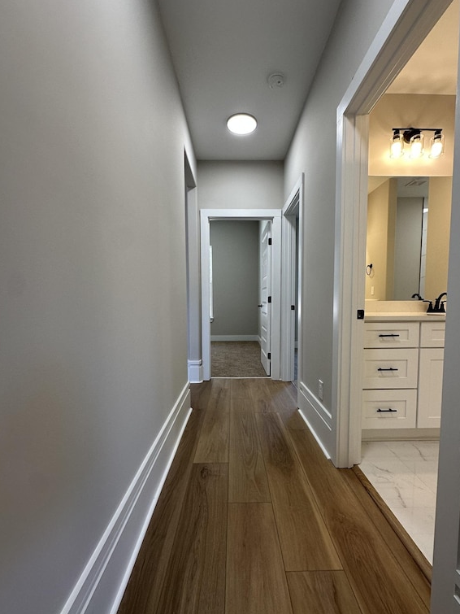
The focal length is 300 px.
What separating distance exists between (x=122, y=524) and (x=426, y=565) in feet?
3.52

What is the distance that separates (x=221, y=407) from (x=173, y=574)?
160 centimetres

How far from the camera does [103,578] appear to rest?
0.83 m

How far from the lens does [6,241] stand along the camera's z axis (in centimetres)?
55

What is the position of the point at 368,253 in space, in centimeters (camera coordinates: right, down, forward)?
(112, -43, 241)

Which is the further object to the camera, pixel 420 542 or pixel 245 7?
pixel 245 7

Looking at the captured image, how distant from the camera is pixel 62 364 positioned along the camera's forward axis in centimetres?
69

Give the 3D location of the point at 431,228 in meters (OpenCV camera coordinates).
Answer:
(1.59, -0.61, 2.34)

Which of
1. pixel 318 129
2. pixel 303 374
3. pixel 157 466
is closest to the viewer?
pixel 157 466

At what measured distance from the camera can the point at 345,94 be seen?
158 cm

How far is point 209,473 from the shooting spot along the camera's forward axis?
160cm

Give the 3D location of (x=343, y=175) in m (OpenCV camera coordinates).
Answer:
(0.60, -0.69, 1.59)

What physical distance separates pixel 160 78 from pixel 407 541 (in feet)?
8.09

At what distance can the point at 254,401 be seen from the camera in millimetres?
2755

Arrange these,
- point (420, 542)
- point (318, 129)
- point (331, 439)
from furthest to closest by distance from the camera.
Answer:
point (318, 129) > point (331, 439) > point (420, 542)

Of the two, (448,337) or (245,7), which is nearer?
(448,337)

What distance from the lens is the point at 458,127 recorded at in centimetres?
79

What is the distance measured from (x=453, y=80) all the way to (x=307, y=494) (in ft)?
9.17

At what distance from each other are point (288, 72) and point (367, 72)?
105 centimetres

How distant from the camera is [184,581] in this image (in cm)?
98

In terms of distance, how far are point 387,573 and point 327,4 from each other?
261 centimetres

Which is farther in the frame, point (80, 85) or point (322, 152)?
point (322, 152)

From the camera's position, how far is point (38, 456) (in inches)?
23.8
